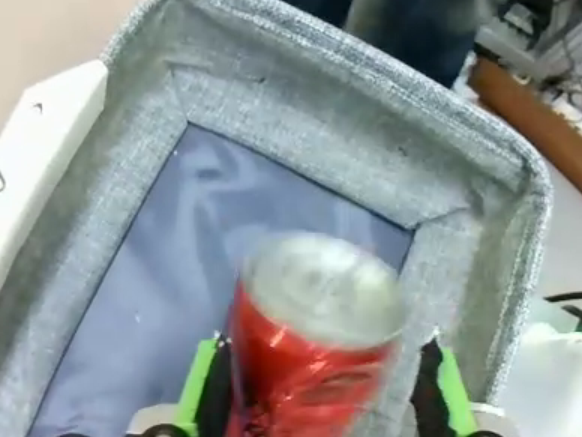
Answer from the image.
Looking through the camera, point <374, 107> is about 0.283 metres away.
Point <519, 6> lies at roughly 1.367 metres from the camera.
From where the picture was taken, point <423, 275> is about 0.320 metres away.
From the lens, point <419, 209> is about 0.326 metres away.
